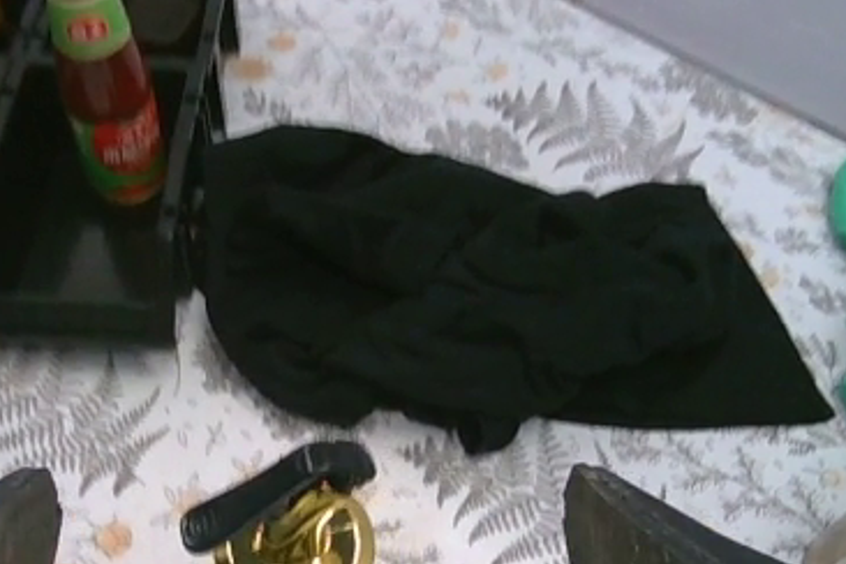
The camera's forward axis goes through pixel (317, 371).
Locate the bottle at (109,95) in 3D relative to the camera. Output x, y, z in cm, where the axes are x right, y down, z forward. [-11.6, -15.4, 50.7]
